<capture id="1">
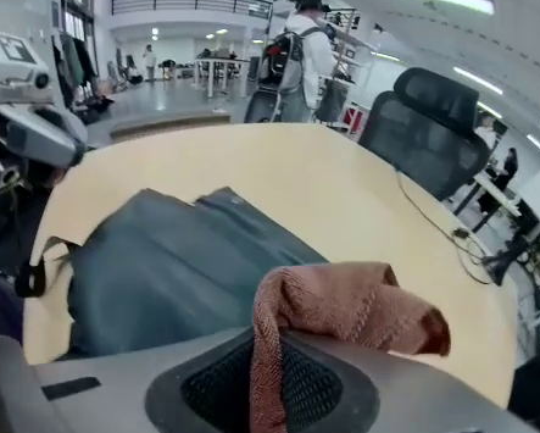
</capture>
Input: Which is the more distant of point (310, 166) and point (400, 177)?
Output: Point (400, 177).
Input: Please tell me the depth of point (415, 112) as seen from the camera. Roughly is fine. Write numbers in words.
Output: Fifty-five centimetres.
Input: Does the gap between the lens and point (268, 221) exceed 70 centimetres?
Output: Nope.
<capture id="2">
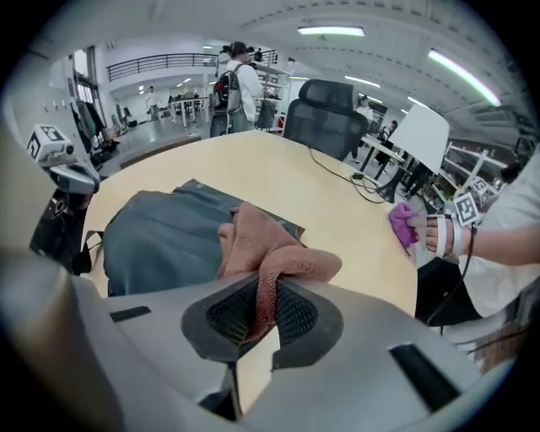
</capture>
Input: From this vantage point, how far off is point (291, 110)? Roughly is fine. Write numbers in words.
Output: Sixty-eight centimetres.
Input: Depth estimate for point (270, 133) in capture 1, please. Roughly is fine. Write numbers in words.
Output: Sixty centimetres.
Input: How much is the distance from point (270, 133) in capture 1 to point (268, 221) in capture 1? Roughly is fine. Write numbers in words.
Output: Forty-three centimetres.
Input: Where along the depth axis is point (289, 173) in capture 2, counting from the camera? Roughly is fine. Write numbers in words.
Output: Forty centimetres.
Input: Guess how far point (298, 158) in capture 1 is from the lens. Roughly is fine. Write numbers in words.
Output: Forty-eight centimetres.
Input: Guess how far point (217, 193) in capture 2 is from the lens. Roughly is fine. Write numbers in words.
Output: Twenty-eight centimetres.
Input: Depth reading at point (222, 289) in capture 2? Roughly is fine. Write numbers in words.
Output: Seven centimetres.
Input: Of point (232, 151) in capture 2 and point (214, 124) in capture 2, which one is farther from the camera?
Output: Point (214, 124) in capture 2.
